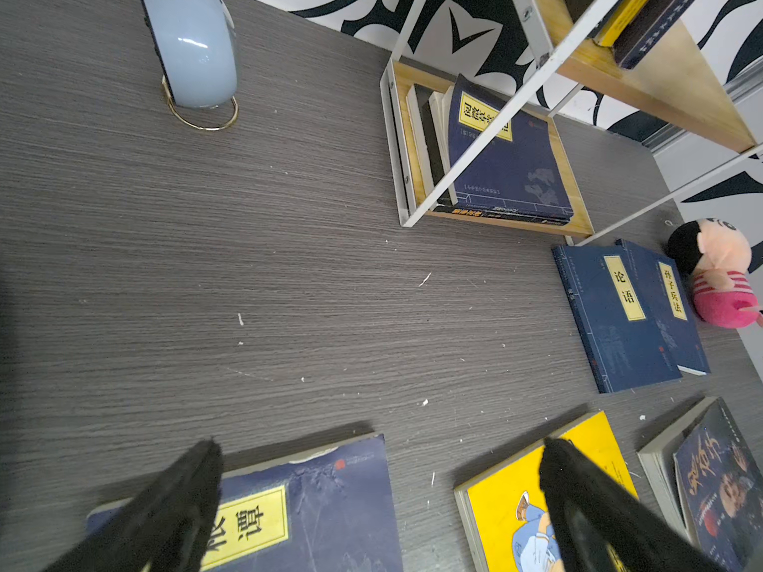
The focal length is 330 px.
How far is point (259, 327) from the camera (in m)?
0.272
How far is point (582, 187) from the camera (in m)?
0.577
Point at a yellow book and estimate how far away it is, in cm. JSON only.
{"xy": [512, 537], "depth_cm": 28.2}
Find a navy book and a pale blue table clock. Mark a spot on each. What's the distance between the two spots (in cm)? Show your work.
Navy book: pixel (628, 350), depth ≈ 43.7 cm
Pale blue table clock: pixel (189, 22), depth ≈ 23.6 cm
Offset in the image plane ≈ 52.9 cm
Depth offset = 43.7 - 23.6 = 20.1 cm
Total distance = sqrt(offset in the image plane^2 + depth offset^2) = sqrt(52.9^2 + 20.1^2) = 56.6 cm
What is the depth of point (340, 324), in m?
0.302
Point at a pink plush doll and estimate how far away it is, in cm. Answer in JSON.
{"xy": [707, 246], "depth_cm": 55.4}
